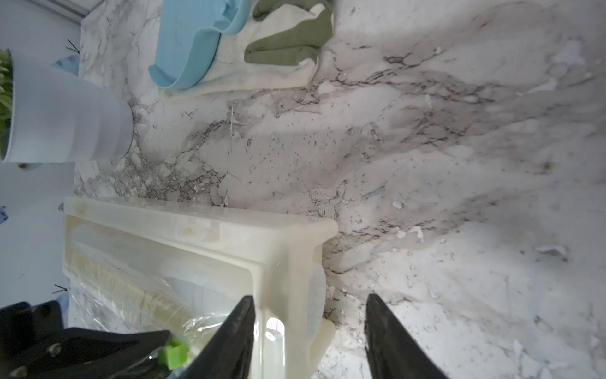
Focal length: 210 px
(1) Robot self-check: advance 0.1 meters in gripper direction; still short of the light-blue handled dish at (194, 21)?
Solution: yes
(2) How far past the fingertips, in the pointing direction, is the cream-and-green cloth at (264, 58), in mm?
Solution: Roughly 155 millimeters.
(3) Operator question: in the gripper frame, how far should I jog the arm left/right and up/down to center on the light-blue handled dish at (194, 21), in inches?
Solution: The gripper should go 5.0 inches left and 5.4 inches up.
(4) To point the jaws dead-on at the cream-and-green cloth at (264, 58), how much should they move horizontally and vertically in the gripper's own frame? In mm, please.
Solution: In the gripper frame, pointing the fingers straight at the cream-and-green cloth at (264, 58) calls for a shift of 38 millimeters left and 100 millimeters up.
